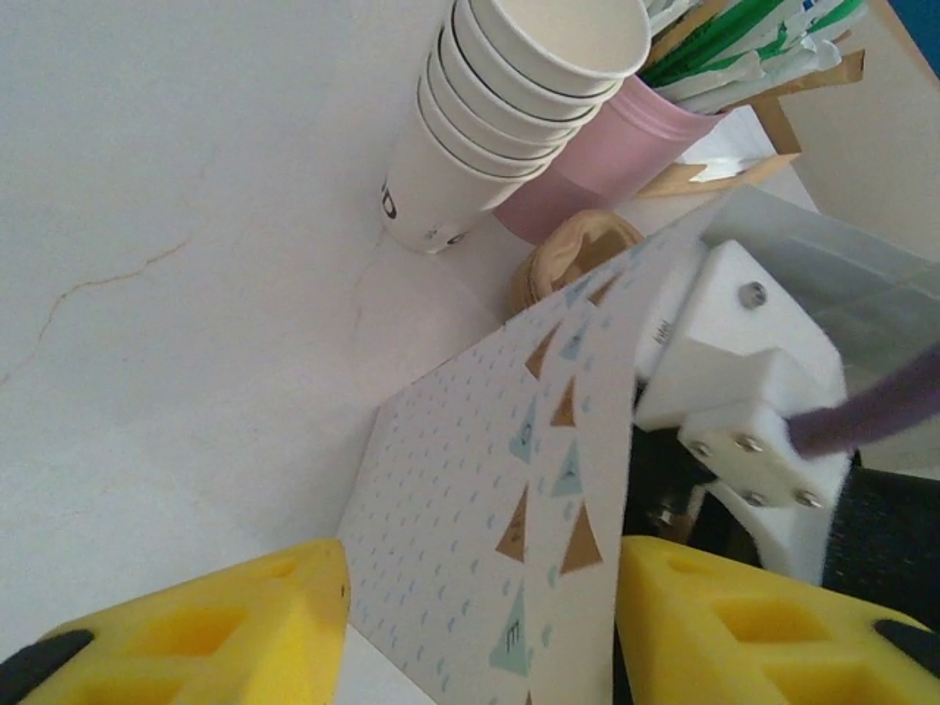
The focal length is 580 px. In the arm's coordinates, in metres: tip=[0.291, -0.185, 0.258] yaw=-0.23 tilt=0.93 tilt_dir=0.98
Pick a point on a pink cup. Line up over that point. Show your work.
Pink cup: pixel (638, 132)
Where the gripper would land: (282, 588)
Offset right in the image ≈ 0.155 m
Offset up in the image ≈ 0.245 m
Image right, in the arm's axes = (cos(yaw), sin(yaw)) = (cos(-0.23), sin(-0.23)) = (0.974, -0.228)
Image up, in the arm's axes = (-sin(yaw), cos(yaw)) = (0.228, 0.974)
Move = offset right × image right + offset up × image up = 0.155 × (0.974, -0.228) + 0.245 × (0.228, 0.974) = (0.207, 0.203) m
Goal = tip + move = (0.291, -0.185) + (0.207, 0.203) = (0.498, 0.018) m
Length of the move = √(0.207² + 0.203²) = 0.290 m
Lined up before moving (within 0.02 m)? 0.290 ≥ 0.02, so no
